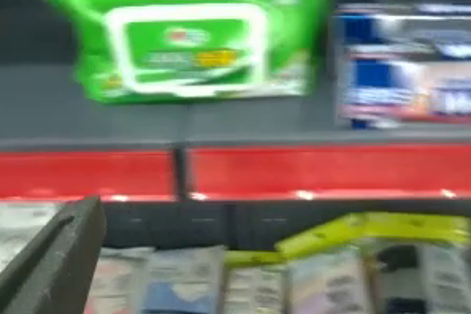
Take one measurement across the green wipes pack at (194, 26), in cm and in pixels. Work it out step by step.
Actual span ≈ 18.8 cm
Opposite edges: (78, 31), (322, 21)
Span in pixels = √((322 - 78)² + (31 - 21)²) = 244 px
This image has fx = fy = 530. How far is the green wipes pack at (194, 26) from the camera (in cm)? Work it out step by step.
Depth = focal length · actual span / span in pixels = 530 · 18.8 / 244 = 40.8 cm
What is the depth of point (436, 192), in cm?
40.0
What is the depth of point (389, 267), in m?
0.717
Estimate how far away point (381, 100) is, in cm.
39.1
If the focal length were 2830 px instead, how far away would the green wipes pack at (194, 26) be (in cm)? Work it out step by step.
Depth = focal length · actual span / span in pixels = 2830 · 18.8 / 244 = 218.0 cm
